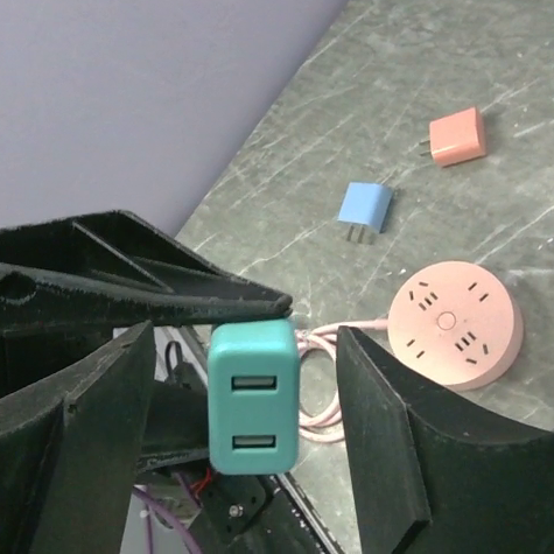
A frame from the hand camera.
In the camera image, the teal USB charger plug is present on which side of the round pink socket hub: left or right? Answer: left
If the robot turned its wrist camera as little as possible so that the round pink socket hub ended up dead centre, would it turn left or right? Answer: right
If a sensor reports each object's distance from the lens in meters, which reading would be lower, the round pink socket hub or the teal USB charger plug? Answer: the teal USB charger plug
